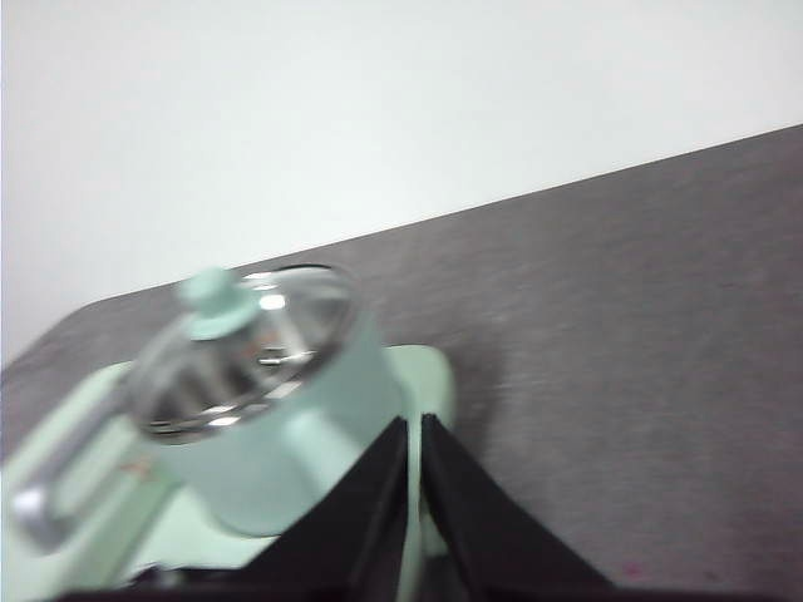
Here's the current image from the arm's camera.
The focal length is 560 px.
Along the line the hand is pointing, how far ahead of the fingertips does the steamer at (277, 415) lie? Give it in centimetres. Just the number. 14.3
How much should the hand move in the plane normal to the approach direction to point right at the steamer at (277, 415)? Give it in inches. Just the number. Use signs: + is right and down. -2.7, 3.4
